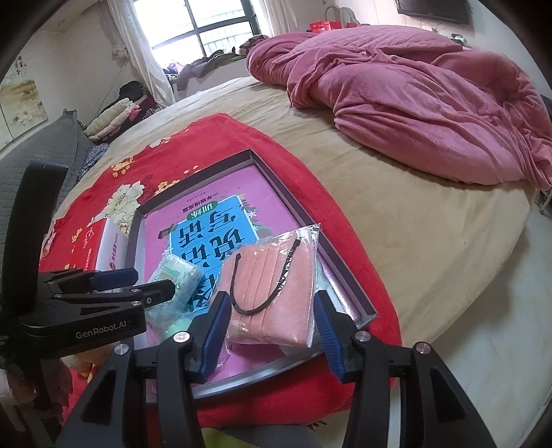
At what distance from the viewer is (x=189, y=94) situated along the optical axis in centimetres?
212.0

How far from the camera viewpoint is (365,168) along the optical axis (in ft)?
0.920

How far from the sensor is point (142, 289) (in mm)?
137

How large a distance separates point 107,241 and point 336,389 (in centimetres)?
29.9

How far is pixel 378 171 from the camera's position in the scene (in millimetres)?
270

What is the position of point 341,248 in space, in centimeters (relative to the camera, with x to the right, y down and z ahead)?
(6.6, 0.8, 20.1)

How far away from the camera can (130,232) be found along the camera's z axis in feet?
0.887

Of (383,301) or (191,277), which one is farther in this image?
(191,277)

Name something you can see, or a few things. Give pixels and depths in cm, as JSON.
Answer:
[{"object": "bagged pink masks", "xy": [272, 293], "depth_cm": 14.2}, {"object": "tan bed", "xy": [431, 224], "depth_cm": 20.1}, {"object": "crumpled pink quilt", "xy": [414, 103], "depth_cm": 22.1}]

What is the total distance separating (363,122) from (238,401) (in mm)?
392

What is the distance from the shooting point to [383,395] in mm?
44

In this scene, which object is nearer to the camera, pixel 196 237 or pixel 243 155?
pixel 196 237

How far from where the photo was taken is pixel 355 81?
10.45 inches

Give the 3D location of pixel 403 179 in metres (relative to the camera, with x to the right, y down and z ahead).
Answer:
(0.185, -0.088, 0.252)

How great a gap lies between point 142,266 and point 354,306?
272mm

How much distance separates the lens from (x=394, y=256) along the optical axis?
0.629ft

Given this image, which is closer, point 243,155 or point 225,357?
point 225,357

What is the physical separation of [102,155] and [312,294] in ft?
5.567
